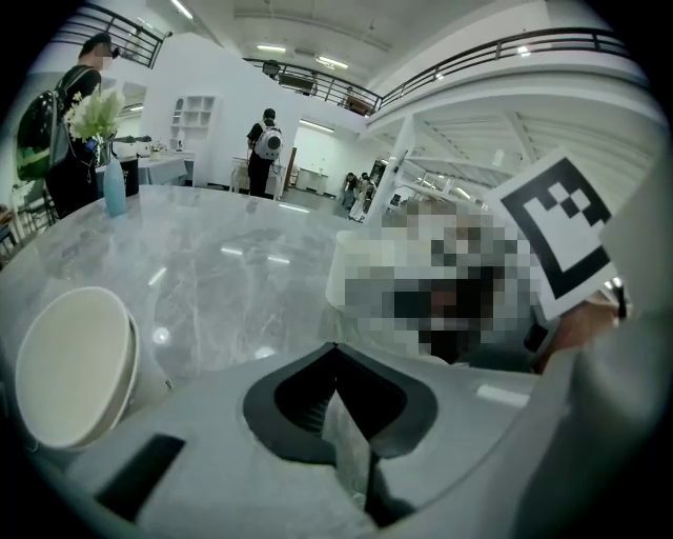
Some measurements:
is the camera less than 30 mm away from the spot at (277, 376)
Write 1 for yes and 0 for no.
0
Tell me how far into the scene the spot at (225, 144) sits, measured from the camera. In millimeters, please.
2266 mm
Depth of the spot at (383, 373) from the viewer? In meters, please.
0.066 m
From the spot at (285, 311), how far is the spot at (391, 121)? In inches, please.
163.8 in
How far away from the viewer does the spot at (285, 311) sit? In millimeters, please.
183 mm
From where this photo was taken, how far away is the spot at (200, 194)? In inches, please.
15.7 in
